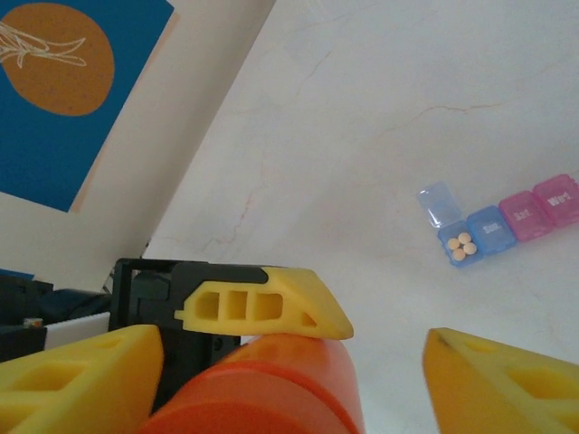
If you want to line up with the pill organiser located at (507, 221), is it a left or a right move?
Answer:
Right
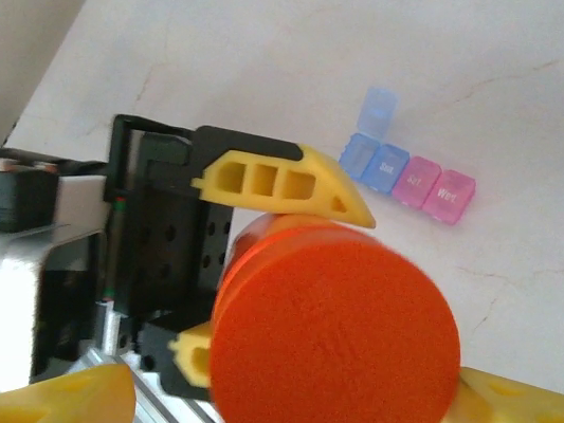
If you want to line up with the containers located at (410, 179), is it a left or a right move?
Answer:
Right
